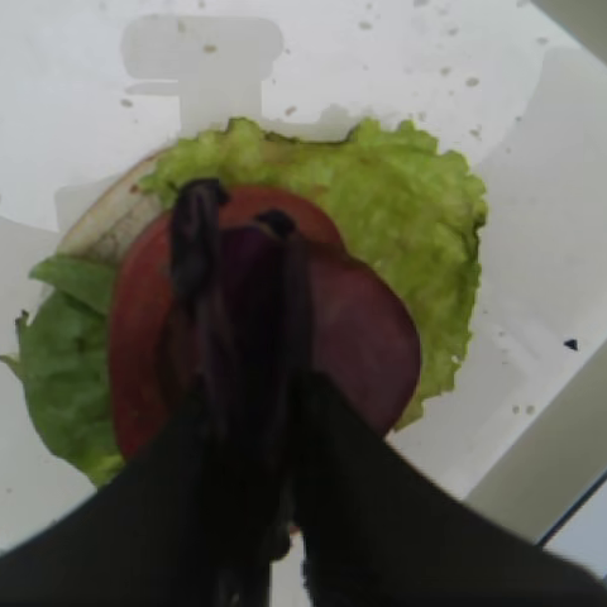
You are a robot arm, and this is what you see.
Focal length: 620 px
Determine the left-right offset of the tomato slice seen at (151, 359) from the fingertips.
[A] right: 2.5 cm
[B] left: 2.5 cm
[B]

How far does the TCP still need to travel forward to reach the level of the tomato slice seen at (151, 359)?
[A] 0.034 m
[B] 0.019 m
[B]

